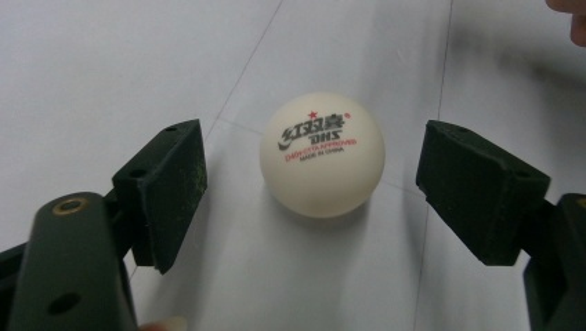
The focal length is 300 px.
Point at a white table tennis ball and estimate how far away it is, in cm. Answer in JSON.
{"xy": [322, 145], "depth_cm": 7.8}
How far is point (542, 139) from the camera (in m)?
0.15
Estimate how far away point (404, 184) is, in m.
0.12
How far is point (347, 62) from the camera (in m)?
0.15
